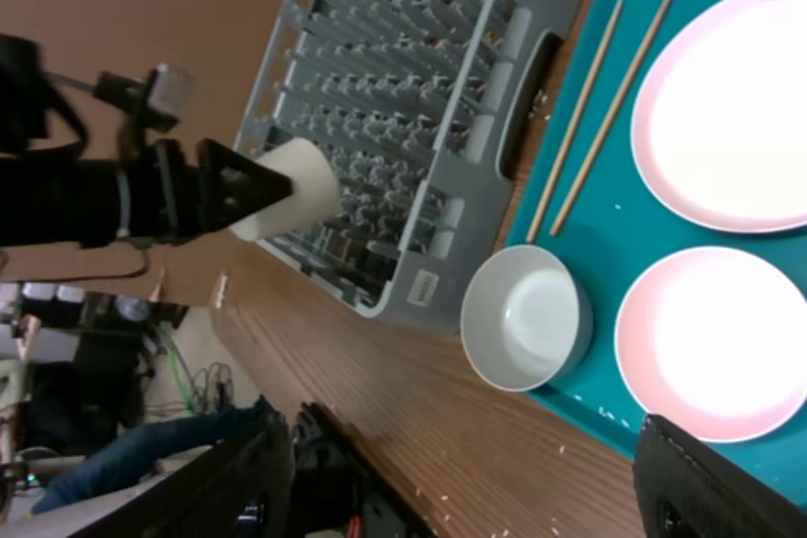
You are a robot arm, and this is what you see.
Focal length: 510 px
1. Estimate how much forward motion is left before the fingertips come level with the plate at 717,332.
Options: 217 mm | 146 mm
217 mm
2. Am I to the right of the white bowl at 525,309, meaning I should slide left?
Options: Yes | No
No
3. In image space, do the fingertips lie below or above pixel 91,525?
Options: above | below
above
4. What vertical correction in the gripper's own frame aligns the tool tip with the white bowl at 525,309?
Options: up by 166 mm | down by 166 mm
down by 166 mm
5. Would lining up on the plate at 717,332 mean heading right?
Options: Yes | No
Yes
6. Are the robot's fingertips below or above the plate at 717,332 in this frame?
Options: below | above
below
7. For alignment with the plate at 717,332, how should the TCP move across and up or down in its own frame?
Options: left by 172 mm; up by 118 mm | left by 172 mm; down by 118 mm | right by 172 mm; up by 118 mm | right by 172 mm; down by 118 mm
right by 172 mm; down by 118 mm
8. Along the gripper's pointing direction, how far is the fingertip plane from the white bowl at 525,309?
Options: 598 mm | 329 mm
329 mm
